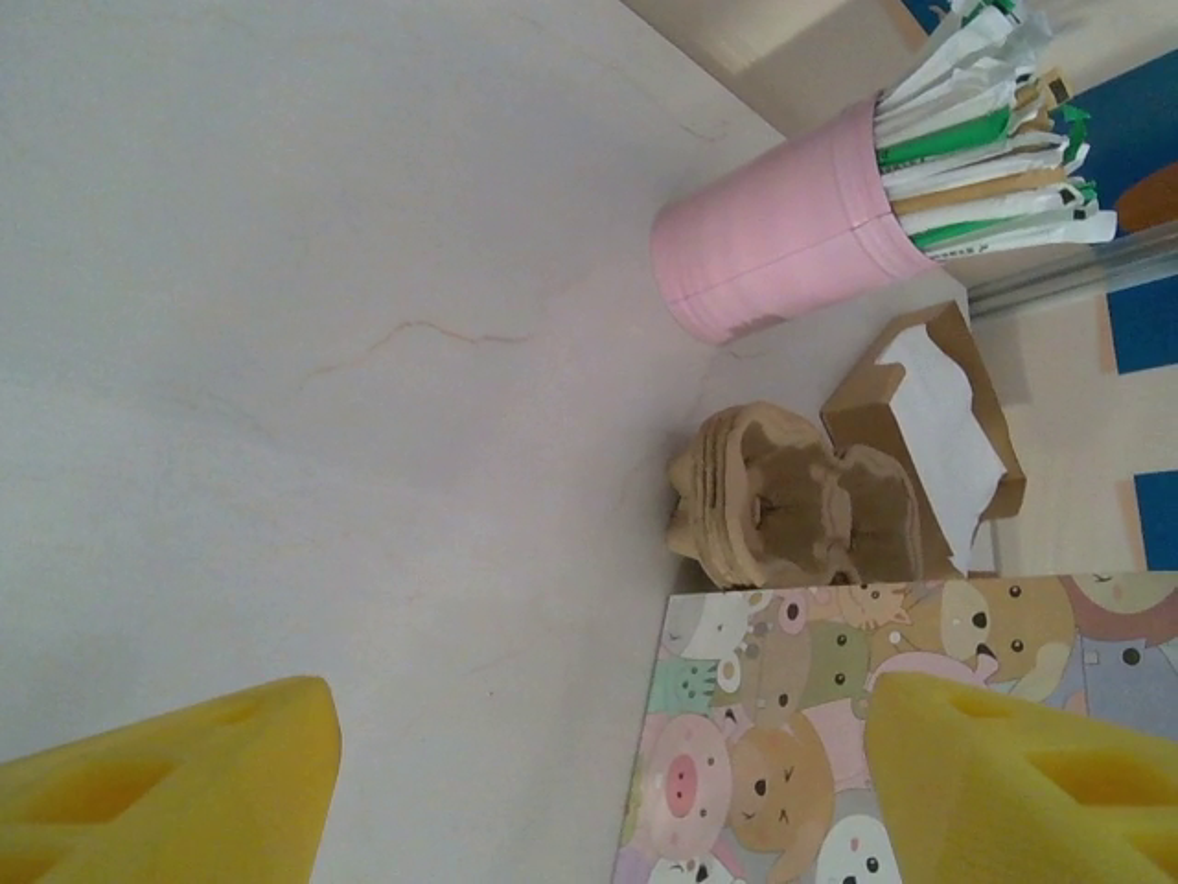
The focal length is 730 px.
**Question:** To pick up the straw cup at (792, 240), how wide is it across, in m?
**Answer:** 0.094m

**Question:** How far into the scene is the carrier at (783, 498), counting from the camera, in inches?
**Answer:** 17.2in

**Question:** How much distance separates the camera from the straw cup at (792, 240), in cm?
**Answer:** 40.5cm

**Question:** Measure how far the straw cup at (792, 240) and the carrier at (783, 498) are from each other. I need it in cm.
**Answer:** 15.0cm

